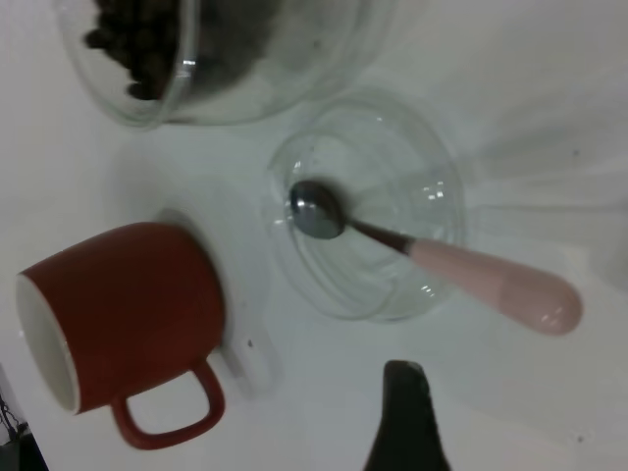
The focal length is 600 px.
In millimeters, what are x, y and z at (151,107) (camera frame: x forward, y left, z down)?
(202, 53, -45)

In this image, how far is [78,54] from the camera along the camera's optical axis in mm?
211

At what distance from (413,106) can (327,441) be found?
7.20 inches

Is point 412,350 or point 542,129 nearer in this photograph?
point 542,129

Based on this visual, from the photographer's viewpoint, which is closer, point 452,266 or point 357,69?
point 452,266

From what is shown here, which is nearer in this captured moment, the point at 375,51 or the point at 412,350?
the point at 375,51

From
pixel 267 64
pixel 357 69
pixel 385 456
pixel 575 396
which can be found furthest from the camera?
pixel 267 64

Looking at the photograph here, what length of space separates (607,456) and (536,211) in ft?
0.274

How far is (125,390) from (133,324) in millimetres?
36

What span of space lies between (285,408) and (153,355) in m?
0.078

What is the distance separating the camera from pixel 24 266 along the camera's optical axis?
0.626 m

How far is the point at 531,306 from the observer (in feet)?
0.472

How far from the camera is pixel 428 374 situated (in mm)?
243

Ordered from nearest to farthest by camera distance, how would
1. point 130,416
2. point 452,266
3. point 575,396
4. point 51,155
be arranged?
point 452,266, point 575,396, point 130,416, point 51,155

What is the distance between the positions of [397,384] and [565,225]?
0.100 meters

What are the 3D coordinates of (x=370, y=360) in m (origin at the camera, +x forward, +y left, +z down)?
(0.267, -0.027, 0.053)

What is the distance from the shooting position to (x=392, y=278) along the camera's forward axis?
9.51 inches

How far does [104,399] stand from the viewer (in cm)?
30.4

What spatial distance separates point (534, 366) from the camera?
206 millimetres

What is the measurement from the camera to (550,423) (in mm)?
208

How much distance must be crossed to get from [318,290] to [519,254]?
0.346ft

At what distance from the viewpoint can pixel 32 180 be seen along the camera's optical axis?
0.522m

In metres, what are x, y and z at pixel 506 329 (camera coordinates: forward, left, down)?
(0.210, -0.069, 0.031)
